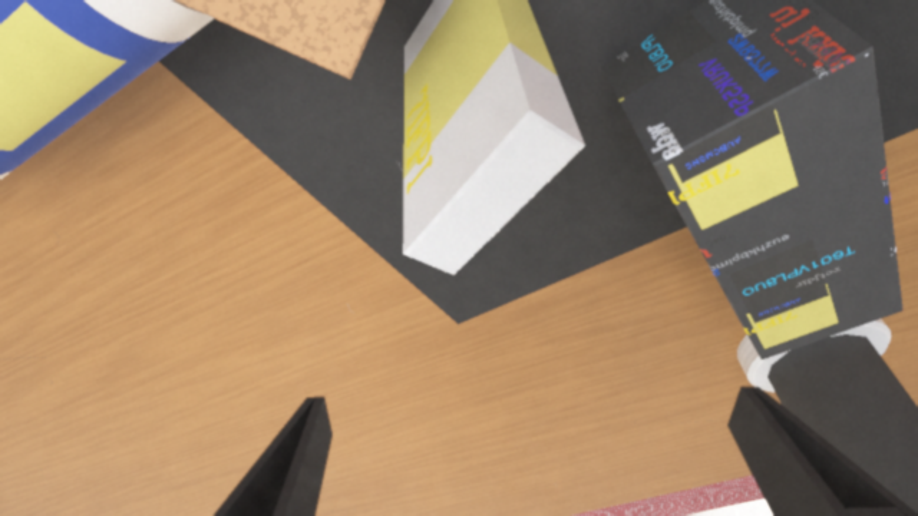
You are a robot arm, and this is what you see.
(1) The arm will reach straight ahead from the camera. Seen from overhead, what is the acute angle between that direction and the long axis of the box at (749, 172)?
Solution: 32 deg
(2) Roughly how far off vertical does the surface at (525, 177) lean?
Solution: 90 deg
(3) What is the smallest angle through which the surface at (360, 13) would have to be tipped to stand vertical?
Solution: 90 deg
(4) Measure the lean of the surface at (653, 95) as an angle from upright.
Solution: 0 deg
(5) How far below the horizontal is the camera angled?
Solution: 43 deg
